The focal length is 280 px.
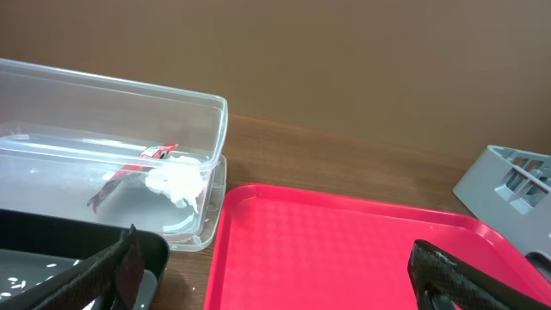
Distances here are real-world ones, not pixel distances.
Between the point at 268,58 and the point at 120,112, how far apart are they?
298mm

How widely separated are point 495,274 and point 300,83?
447 mm

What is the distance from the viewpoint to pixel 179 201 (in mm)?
306

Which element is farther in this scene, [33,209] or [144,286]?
[33,209]

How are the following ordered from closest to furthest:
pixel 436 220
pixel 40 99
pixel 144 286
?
pixel 144 286 < pixel 40 99 < pixel 436 220

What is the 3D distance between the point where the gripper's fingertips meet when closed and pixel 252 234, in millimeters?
243

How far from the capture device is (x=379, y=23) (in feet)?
1.744

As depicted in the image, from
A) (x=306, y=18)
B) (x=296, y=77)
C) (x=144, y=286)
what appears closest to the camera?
(x=144, y=286)

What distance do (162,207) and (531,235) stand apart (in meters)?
0.495

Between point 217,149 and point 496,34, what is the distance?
0.609 meters

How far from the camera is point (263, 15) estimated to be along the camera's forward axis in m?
0.518

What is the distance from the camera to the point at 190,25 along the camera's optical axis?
52.4cm

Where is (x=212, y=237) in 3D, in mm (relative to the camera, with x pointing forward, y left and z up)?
(301, 69, -88)

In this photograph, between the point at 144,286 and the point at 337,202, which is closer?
the point at 144,286

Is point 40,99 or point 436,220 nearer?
point 40,99

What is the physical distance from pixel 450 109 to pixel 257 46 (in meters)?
0.451

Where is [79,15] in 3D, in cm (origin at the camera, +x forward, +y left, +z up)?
(50.8, 36.1, 25.9)

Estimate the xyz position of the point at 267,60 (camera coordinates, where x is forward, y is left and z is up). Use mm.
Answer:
(561, 18, 191)

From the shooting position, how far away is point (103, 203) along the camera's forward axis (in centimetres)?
31.6

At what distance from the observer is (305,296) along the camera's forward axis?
0.905 feet

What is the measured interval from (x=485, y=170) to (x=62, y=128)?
2.195 ft

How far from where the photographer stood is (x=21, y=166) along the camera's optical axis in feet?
0.917

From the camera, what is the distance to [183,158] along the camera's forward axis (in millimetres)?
415

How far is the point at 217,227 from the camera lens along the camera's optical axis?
312 mm

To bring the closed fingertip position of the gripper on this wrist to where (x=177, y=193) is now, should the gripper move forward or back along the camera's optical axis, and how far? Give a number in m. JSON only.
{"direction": "forward", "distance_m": 0.187}

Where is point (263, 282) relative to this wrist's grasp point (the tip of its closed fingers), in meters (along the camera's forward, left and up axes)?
(0.183, 0.012, -0.093)

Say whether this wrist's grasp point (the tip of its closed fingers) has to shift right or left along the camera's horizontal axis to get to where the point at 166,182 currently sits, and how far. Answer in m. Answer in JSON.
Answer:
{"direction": "left", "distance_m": 0.107}
